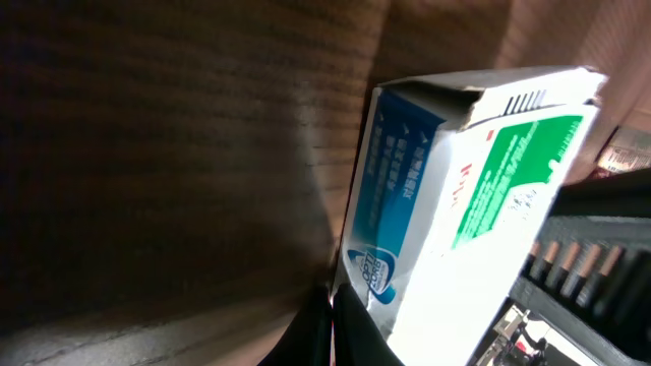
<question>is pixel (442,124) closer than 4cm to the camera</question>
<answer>no</answer>
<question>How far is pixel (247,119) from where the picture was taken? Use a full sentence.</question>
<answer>The camera sees pixel (247,119) at a depth of 5.2cm.</answer>
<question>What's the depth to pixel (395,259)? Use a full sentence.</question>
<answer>The estimated depth of pixel (395,259) from the camera is 7.6cm.</answer>
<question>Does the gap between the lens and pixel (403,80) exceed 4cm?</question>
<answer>yes</answer>
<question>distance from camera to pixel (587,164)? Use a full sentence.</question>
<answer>Pixel (587,164) appears at a camera distance of 46.3cm.</answer>
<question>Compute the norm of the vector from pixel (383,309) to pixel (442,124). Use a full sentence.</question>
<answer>Pixel (383,309) and pixel (442,124) are 5.0cm apart.</answer>
